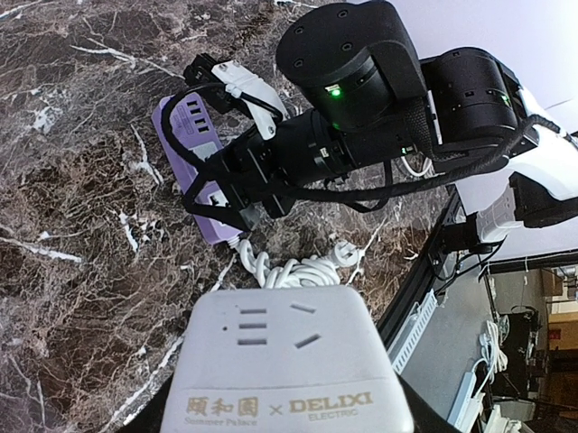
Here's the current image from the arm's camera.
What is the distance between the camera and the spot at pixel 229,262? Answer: Around 33.0 centimetres.
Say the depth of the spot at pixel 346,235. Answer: 45.0 centimetres, roughly.
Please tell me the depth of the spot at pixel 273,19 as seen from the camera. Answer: Somewhere near 44.5 centimetres.
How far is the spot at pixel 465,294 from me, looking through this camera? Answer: The depth is 70.8 centimetres.
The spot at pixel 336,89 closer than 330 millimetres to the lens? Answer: yep
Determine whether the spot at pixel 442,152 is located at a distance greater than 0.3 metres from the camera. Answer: nope
